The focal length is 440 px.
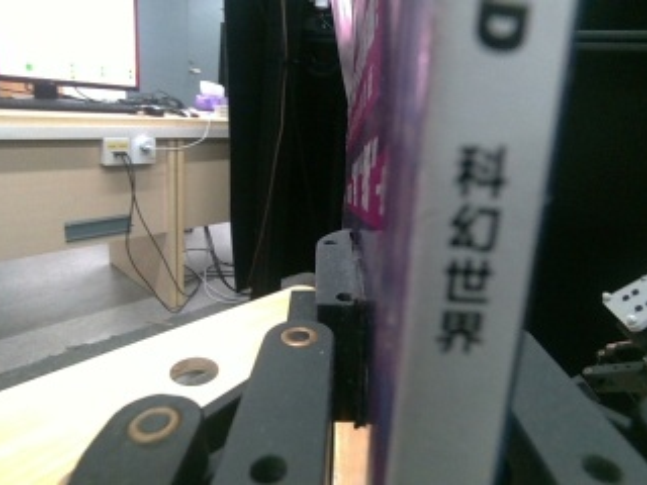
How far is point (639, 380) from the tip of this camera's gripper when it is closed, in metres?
0.326

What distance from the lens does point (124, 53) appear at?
5.394ft

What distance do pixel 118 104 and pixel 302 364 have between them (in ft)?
5.859

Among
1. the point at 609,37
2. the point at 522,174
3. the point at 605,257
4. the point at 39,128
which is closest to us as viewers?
the point at 522,174

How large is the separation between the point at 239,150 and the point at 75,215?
1.817 ft

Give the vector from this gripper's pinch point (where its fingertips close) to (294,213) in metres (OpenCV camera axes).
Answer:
(-0.119, -0.117, 1.522)

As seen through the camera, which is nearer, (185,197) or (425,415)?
(425,415)

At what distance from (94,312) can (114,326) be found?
13.8 centimetres

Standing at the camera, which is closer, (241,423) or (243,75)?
(241,423)

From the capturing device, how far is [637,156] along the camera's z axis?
850 millimetres

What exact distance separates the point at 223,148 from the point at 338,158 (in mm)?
452

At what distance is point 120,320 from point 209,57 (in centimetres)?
382.2

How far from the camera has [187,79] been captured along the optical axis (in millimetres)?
4585

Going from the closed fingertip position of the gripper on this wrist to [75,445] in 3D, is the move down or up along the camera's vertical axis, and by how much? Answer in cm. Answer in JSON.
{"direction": "down", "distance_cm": 15.5}

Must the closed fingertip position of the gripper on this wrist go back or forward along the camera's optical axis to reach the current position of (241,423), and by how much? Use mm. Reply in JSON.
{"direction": "back", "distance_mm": 58}

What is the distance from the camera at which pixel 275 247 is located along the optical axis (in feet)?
5.256

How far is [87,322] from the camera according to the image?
158.8cm

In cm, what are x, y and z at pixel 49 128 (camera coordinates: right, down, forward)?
(-78.2, -32.7, 125.0)

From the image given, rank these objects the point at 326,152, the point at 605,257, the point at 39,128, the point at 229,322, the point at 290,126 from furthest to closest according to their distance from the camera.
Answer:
1. the point at 326,152
2. the point at 290,126
3. the point at 39,128
4. the point at 605,257
5. the point at 229,322

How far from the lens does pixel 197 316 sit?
5.602 feet

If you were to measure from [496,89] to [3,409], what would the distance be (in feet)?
1.550

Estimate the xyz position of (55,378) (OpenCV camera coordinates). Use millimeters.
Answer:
(-257, 131, 420)

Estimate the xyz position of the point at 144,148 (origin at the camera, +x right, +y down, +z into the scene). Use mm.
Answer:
(-594, -313, 1458)

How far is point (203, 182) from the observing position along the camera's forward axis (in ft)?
5.526

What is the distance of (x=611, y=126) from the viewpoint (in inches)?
34.29

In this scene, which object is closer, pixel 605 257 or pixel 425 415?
pixel 425 415

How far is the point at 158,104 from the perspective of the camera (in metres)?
1.680
